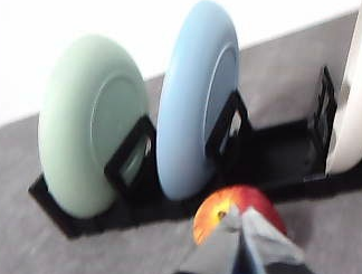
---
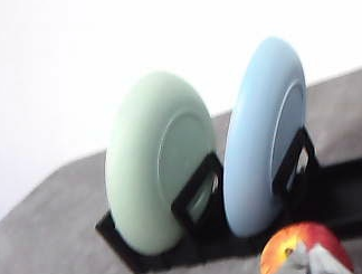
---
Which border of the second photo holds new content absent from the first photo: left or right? left
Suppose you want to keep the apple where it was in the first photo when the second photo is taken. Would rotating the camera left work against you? yes
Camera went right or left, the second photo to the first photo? right
